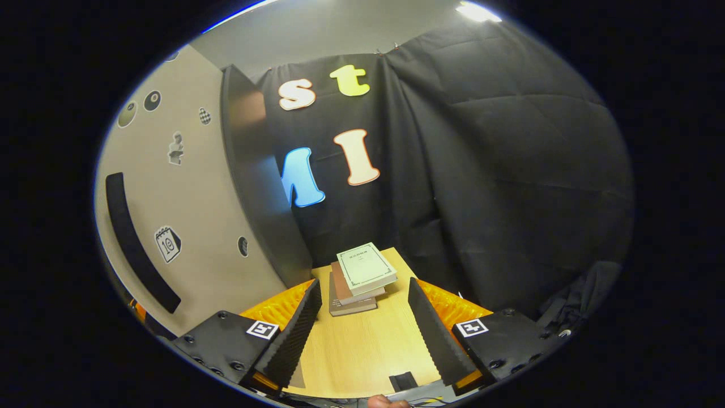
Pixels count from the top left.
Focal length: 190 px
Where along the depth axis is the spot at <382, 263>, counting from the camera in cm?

Measured from the camera, the spot at <382, 263> is 56.6 cm away.

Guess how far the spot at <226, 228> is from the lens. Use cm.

From the lens, the spot at <226, 228> is about 24.7 cm away.

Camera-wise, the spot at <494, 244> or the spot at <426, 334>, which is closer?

Between the spot at <426, 334> and the spot at <494, 244>, the nearer to the camera turns out to be the spot at <426, 334>.

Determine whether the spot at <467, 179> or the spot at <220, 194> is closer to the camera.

Between the spot at <220, 194> and the spot at <467, 179>, the nearer to the camera turns out to be the spot at <220, 194>.

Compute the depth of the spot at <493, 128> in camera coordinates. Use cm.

The z-distance from the camera to the spot at <493, 128> is 44.2 cm.

